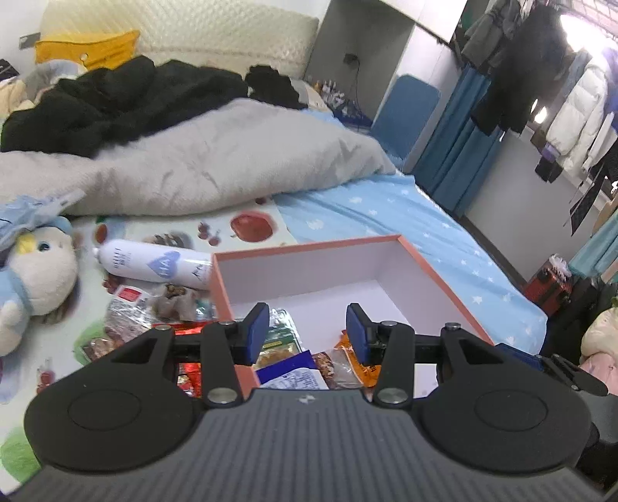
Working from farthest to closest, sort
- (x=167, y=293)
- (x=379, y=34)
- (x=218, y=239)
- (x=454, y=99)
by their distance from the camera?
(x=454, y=99) > (x=379, y=34) > (x=218, y=239) > (x=167, y=293)

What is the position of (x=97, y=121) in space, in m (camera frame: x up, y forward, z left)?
(0.277, 0.484, 0.482)

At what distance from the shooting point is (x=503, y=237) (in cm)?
196.8

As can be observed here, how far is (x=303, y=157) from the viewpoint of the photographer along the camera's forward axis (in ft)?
2.17

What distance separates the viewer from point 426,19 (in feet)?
4.41

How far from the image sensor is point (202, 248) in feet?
1.63

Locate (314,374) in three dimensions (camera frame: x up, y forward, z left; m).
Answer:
(-0.171, 0.348, -0.008)

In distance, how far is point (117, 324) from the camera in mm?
318

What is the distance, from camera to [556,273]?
124.4 centimetres

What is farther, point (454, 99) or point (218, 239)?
point (454, 99)

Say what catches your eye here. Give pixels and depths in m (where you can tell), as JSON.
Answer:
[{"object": "grey duvet", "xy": [216, 162], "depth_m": 0.585}, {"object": "open box", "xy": [436, 278], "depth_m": 0.445}, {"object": "plush toy", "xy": [34, 278]}, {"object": "white spray bottle", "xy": [154, 265], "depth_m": 0.382}]

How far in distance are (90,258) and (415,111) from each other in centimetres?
178.3

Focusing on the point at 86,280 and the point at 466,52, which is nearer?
the point at 86,280

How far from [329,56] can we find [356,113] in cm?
48.6

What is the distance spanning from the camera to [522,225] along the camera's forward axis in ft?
5.93

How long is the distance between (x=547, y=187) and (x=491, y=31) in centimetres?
123.3

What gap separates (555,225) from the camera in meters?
1.55

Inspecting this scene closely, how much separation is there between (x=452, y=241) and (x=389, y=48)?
1538mm
